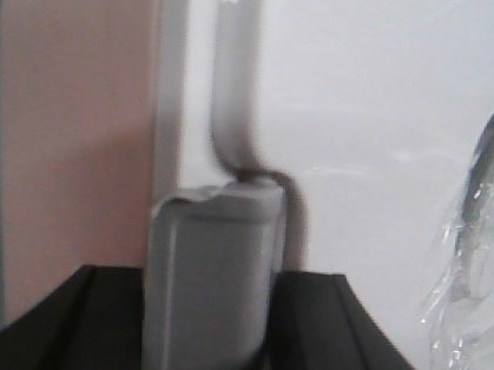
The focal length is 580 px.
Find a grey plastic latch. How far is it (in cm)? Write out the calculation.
Pixel: (217, 238)
Opposite edges: (143, 333), (262, 340)
Apparent span = √((262 − 143)² + (340 − 333)²) = 119 px
Actual span ≈ 1.9 cm
Depth = focal length × actual span / apparent span = 580 × 1.9 / 119 = 9.3 cm
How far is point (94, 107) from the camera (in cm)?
11.0
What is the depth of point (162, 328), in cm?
9.2
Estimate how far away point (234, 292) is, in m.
0.092
